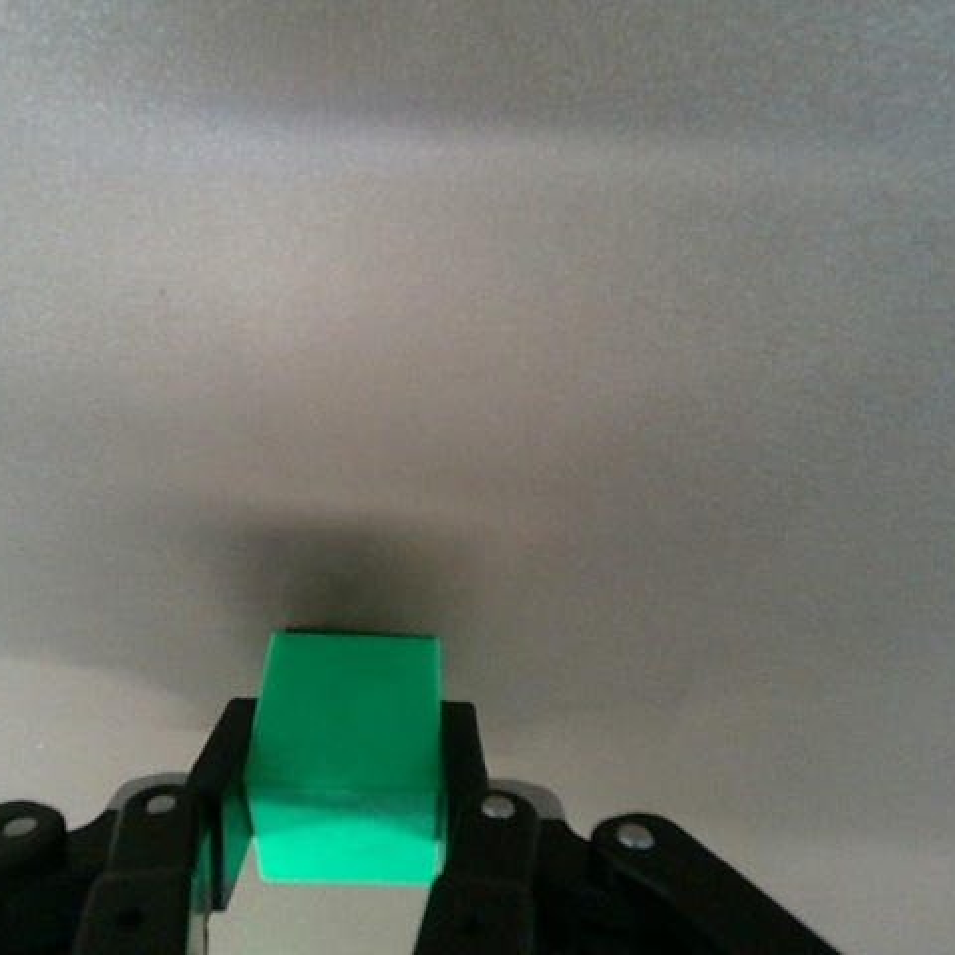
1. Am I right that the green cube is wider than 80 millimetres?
Nope
